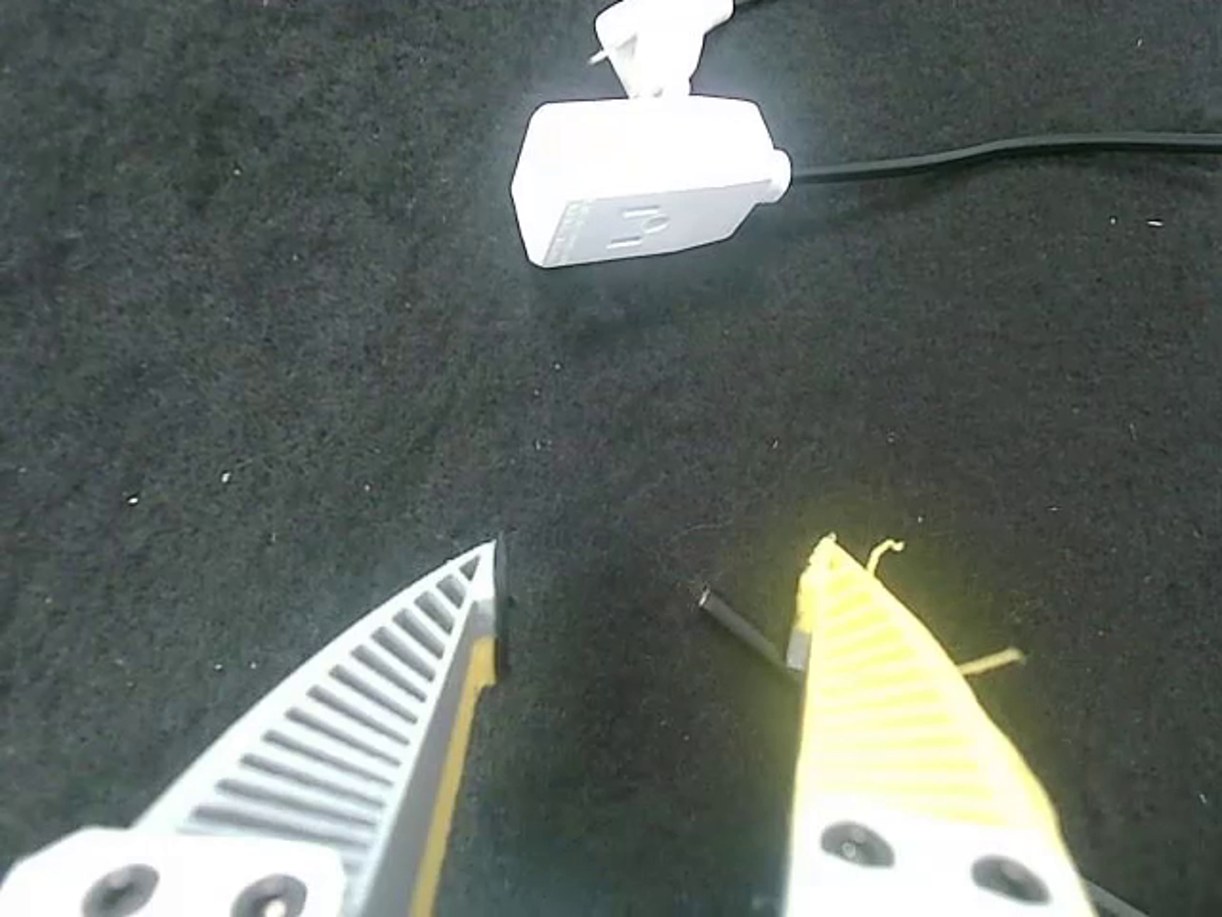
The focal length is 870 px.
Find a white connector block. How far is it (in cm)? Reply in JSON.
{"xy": [621, 176], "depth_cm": 17.0}
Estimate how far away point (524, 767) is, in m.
0.164
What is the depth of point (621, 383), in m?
0.191
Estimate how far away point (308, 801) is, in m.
0.082
